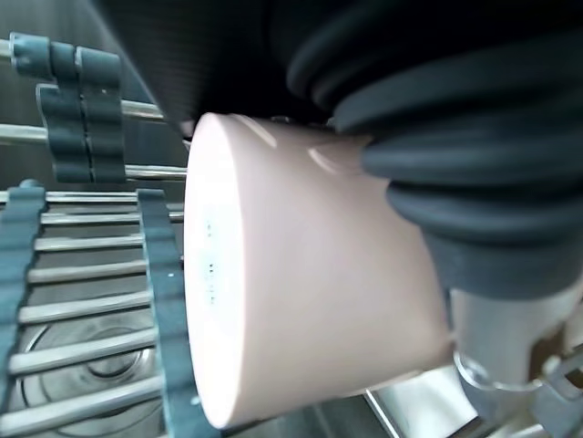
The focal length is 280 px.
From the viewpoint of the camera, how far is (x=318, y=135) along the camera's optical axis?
78 millimetres

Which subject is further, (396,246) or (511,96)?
(396,246)

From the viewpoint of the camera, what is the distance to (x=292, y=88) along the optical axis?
0.07 meters

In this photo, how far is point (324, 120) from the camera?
0.09 m

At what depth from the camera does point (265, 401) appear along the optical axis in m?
0.07

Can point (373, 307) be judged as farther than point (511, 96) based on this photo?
Yes

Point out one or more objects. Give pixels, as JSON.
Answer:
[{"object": "rack bars", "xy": [82, 302]}, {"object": "dark ribbed cover", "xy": [455, 137]}, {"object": "pink cup", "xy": [301, 293]}]

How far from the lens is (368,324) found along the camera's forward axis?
0.231ft

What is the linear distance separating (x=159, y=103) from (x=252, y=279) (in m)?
0.06

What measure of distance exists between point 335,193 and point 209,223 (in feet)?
0.13

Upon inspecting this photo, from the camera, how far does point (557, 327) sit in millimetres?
67

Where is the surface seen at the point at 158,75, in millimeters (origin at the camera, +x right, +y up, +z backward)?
(-35, 40, -72)

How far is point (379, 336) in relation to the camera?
7.2cm

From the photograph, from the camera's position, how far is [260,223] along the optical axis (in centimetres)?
6.4

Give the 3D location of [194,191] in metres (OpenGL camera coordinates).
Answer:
(-0.036, 0.015, -0.099)

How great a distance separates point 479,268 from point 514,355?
2.9 centimetres
